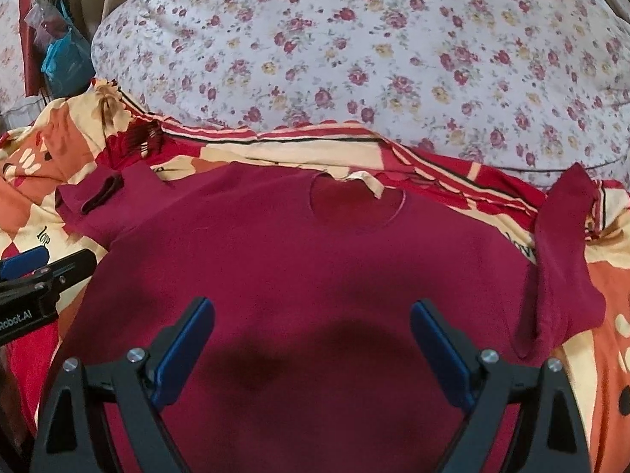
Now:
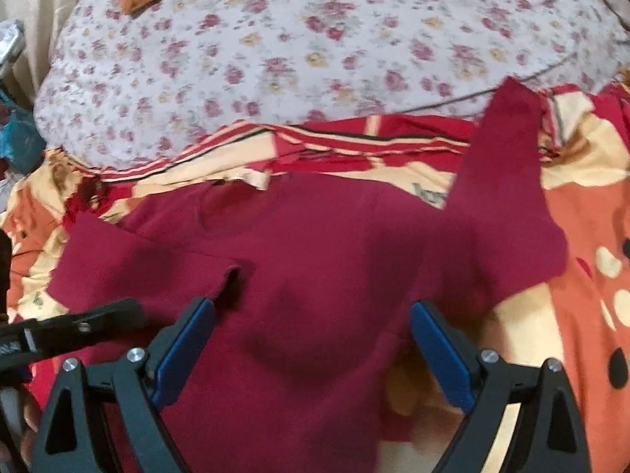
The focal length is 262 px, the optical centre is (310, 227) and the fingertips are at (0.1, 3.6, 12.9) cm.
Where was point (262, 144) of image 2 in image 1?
[369, 152]
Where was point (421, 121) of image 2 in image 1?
[510, 181]
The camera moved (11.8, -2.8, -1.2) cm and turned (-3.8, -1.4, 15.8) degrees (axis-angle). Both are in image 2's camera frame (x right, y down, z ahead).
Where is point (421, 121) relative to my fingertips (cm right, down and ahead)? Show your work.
Match in image 1: (510, 181)
Lens distortion: too large to triangulate
Estimated depth ≈ 28.0 cm
Right of the camera ≈ 13.6 cm
Down from the camera ≈ -12.9 cm
From the fingertips = (right, down, depth) - fingertips = (13.6, -12.9, 28.0) - (0.1, 3.6, 12.9) = (13.5, -16.5, 15.1) cm
Is that point where the fingertips would close? no
